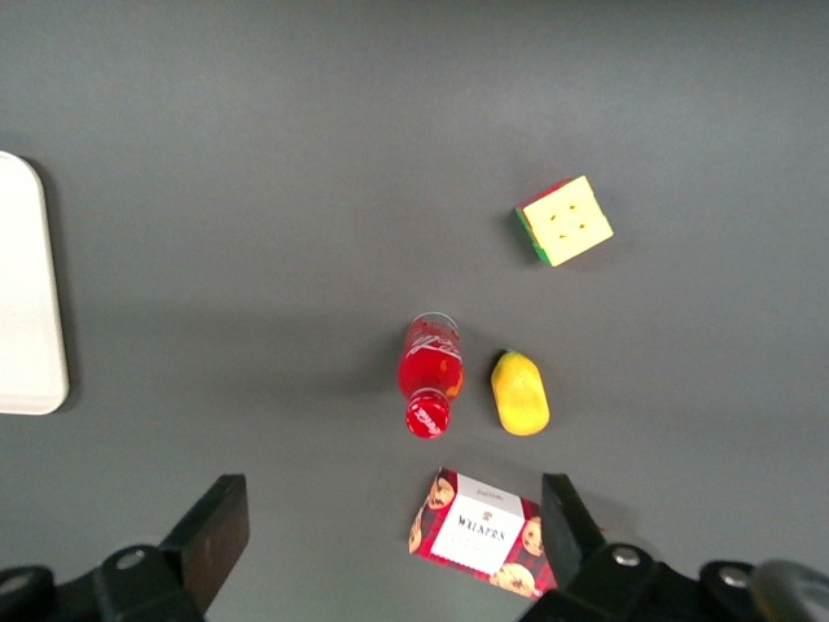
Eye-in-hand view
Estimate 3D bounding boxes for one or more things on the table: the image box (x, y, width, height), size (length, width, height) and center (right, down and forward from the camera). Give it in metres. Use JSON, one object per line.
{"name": "red bottle", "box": [398, 312, 66, 127], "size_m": [0.046, 0.042, 0.192], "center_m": [0.014, 0.037, 0.404]}
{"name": "yellow mango", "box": [491, 350, 60, 85], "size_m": [0.074, 0.046, 0.049], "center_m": [0.099, 0.075, 0.482]}

